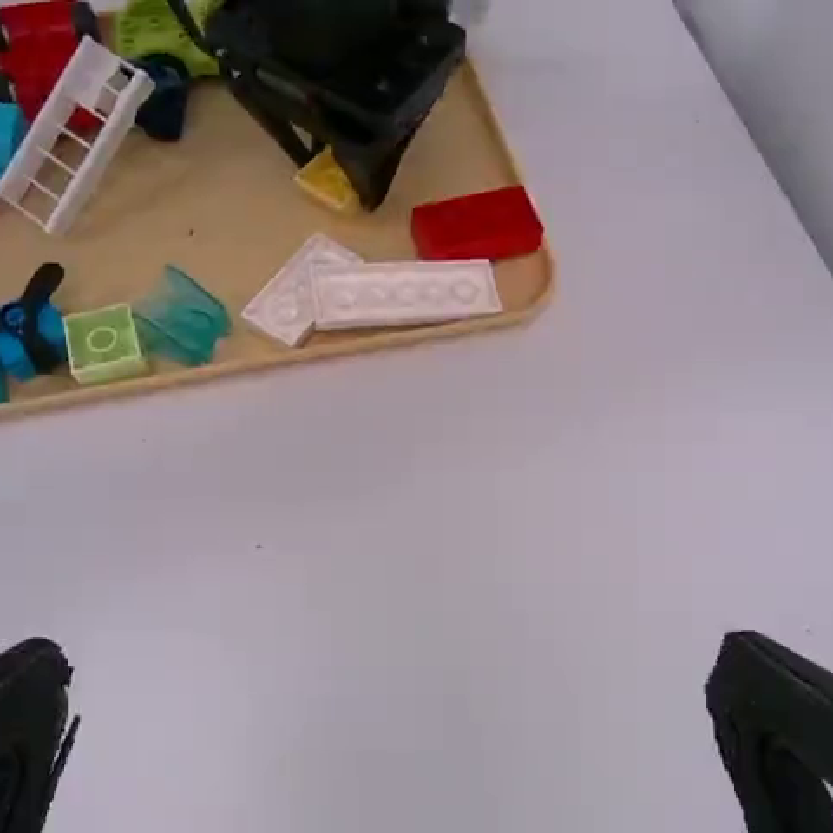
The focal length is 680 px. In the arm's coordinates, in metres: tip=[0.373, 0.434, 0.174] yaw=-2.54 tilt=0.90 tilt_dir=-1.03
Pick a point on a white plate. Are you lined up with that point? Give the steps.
White plate: pixel (403, 295)
Where the gripper would land if lowered straight down: (359, 724)
Offset right in the image ≈ 0.019 m
Offset up in the image ≈ 0.198 m
Image right, in the arm's axes = (cos(yaw), sin(yaw)) = (cos(-2.54), sin(-2.54)) = (-0.824, -0.566)
Image up, in the arm's axes = (-sin(yaw), cos(yaw)) = (0.566, -0.824)
Move = offset right × image right + offset up × image up = 0.019 × (-0.824, -0.566) + 0.198 × (0.566, -0.824) = (0.096, -0.174) m
New position = tip + move = (0.373, 0.434) + (0.096, -0.174) = (0.469, 0.260) m
Distance to move = √(0.096² + (-0.174)²) = 0.199 m
Lined up (within 0.02 m)? 0.199 ≥ 0.02, so no
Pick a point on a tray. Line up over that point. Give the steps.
Tray: pixel (351, 344)
Where the gripper would land if lowered straight down: (359, 724)
Offset right in the image ≈ -0.007 m
Offset up in the image ≈ 0.175 m
Image right, in the arm's axes = (cos(yaw), sin(yaw)) = (cos(-2.54), sin(-2.54)) = (-0.824, -0.566)
Image up, in the arm's axes = (-sin(yaw), cos(yaw)) = (0.566, -0.824)
Move = offset right × image right + offset up × image up = -0.007 × (-0.824, -0.566) + 0.175 × (0.566, -0.824) = (0.105, -0.140) m
New position = tip + move = (0.373, 0.434) + (0.105, -0.140) = (0.478, 0.294) m
Distance to move = √(0.105² + (-0.140)²) = 0.175 m
Lined up before the move (within 0.02 m)? 0.175 ≥ 0.02, so no
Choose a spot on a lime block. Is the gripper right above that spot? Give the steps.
Lime block: pixel (106, 344)
Where the gripper would land if lowered straight down: (359, 724)
Offset right in the image ≈ -0.122 m
Offset up in the image ≈ 0.163 m
Image right, in the arm's axes = (cos(yaw), sin(yaw)) = (cos(-2.54), sin(-2.54)) = (-0.824, -0.566)
Image up, in the arm's axes = (-sin(yaw), cos(yaw)) = (0.566, -0.824)
Move = offset right × image right + offset up × image up = -0.122 × (-0.824, -0.566) + 0.163 × (0.566, -0.824) = (0.193, -0.065) m
New position = tip + move = (0.373, 0.434) + (0.193, -0.065) = (0.566, 0.369) m
Distance to move = √(0.193² + (-0.065)²) = 0.204 m
Lined up (within 0.02 m)? 0.204 ≥ 0.02, so no
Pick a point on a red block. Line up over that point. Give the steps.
Red block: pixel (478, 221)
Where the gripper would land if lowered straight down: (359, 724)
Offset right in the image ≈ 0.058 m
Offset up in the image ≈ 0.244 m
Image right, in the arm's axes = (cos(yaw), sin(yaw)) = (cos(-2.54), sin(-2.54)) = (-0.824, -0.566)
Image up, in the arm's axes = (-sin(yaw), cos(yaw)) = (0.566, -0.824)
Move = offset right × image right + offset up × image up = 0.058 × (-0.824, -0.566) + 0.244 × (0.566, -0.824) = (0.090, -0.234) m
New position = tip + move = (0.373, 0.434) + (0.090, -0.234) = (0.463, 0.200) m
Distance to move = √(0.090² + (-0.234)²) = 0.251 m
Lined up before the move (within 0.02 m)? 0.251 ≥ 0.02, so no
